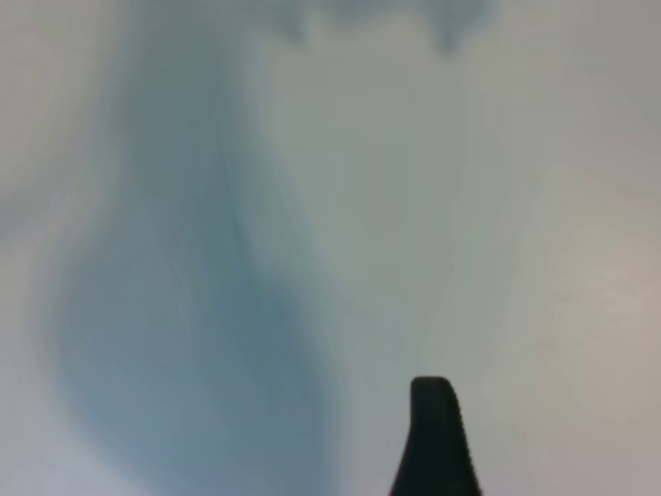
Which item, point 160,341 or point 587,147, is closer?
point 587,147

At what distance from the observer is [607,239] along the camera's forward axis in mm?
178

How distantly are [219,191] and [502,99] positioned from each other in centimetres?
10.4

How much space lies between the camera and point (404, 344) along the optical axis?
0.678 feet

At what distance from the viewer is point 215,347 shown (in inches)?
8.79

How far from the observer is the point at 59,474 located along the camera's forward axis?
270 millimetres

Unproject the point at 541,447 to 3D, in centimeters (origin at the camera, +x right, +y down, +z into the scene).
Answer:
(8.2, 8.6, 21.6)

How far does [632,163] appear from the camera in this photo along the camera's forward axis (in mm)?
167

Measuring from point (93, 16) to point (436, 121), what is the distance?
122 mm

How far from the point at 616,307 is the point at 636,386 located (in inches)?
1.40

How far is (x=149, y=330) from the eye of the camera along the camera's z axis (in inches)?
8.83

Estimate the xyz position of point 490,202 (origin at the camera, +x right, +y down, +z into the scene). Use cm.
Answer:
(5.1, -1.1, 17.9)

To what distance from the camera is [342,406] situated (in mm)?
224

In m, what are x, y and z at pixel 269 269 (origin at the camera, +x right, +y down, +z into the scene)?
(-0.026, 0.013, 0.204)

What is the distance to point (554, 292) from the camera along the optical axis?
0.188 meters

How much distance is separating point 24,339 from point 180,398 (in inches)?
2.91

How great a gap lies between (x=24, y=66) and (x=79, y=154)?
34mm

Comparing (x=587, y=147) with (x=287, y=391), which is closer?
(x=587, y=147)

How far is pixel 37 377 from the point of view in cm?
24.6

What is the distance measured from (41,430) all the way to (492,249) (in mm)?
228
